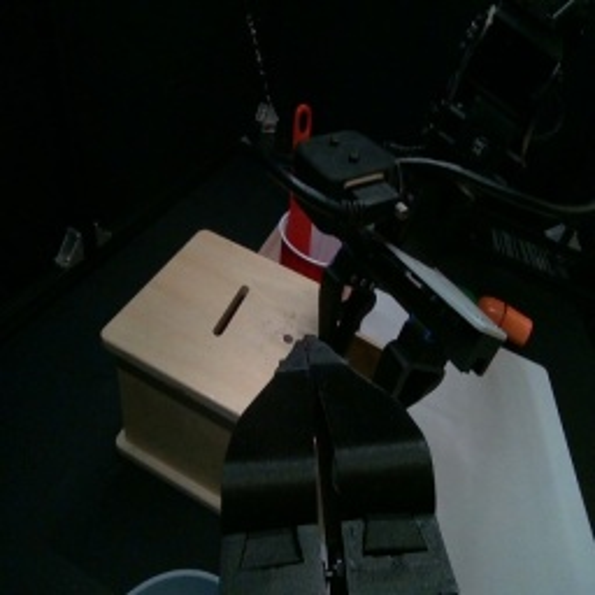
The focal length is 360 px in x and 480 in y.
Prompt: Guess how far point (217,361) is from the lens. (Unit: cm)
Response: 26.6

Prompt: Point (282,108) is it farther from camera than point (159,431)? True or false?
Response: True

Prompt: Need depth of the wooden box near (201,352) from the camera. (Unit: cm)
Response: 26.9

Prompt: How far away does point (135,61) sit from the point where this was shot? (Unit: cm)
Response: 48.5

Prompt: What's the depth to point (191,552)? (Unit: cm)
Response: 27.7

